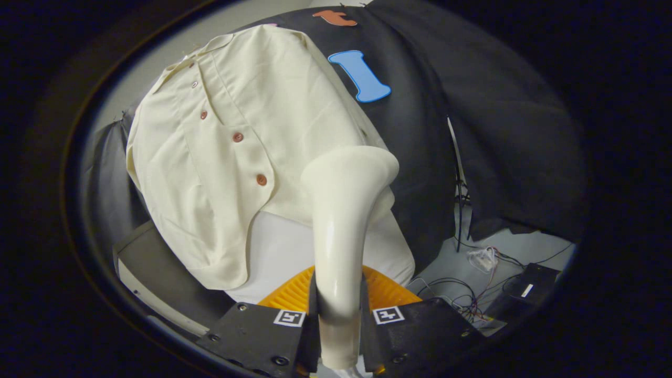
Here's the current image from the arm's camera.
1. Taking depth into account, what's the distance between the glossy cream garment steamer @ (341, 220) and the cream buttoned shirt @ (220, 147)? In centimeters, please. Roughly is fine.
approx 19 centimeters
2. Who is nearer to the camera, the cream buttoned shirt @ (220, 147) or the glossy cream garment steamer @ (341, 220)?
Closer: the glossy cream garment steamer
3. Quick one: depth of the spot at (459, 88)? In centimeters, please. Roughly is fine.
It's about 47 centimeters away.
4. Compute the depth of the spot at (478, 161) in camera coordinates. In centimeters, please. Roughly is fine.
Close to 66 centimeters.
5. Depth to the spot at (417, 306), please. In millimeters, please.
Estimated at 63 millimeters.
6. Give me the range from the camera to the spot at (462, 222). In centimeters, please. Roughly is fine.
Somewhere near 110 centimeters.
